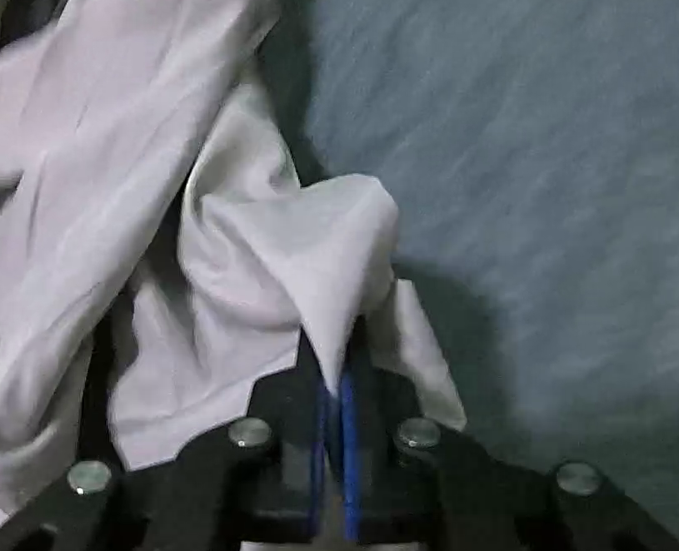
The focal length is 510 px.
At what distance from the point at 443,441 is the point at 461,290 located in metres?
0.14

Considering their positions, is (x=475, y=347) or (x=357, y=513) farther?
(x=475, y=347)

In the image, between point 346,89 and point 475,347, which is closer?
point 475,347

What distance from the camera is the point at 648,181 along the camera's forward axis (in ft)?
0.68

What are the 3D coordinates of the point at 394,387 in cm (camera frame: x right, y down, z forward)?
(1.0, 2.1, 9.6)

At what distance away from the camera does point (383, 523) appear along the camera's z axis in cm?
6.8

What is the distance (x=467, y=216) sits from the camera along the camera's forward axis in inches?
9.09

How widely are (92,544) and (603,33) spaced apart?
31.7 cm

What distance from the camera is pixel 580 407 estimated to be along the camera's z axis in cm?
18.5

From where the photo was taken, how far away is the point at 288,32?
0.29 m

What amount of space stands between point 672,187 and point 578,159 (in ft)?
0.16

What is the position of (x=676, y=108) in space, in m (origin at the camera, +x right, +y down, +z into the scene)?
(0.177, -0.080, 0.215)

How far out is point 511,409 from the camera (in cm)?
19.2

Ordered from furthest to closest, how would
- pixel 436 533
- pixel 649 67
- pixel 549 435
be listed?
pixel 649 67 → pixel 549 435 → pixel 436 533

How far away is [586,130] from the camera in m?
0.23

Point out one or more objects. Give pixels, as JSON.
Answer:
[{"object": "jacket", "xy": [66, 130]}]

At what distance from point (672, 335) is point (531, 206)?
89 millimetres

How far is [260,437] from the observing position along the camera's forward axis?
80 millimetres
